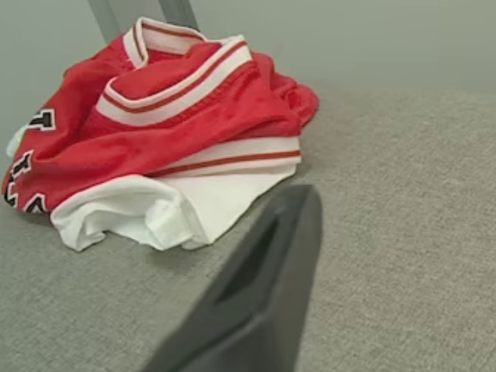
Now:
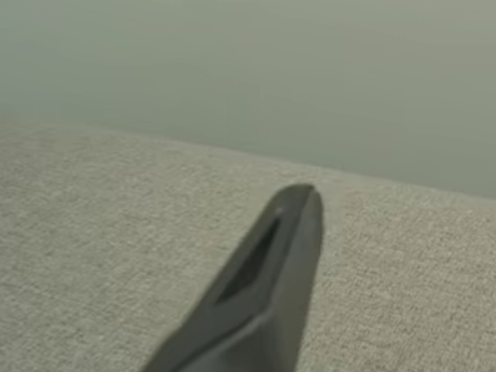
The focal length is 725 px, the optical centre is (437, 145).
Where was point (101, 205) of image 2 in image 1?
out of view
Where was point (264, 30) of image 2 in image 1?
out of view
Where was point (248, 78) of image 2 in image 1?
out of view
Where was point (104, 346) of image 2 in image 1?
out of view
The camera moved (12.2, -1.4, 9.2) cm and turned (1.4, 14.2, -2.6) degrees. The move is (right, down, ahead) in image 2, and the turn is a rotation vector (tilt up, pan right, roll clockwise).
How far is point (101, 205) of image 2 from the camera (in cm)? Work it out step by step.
Same point in image 1: out of view, so can't triangulate
Depth by eye ≈ 30.1 cm
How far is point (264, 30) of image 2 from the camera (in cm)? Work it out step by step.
Same point in image 1: out of view, so can't triangulate
Depth by eye ≈ 63.4 cm
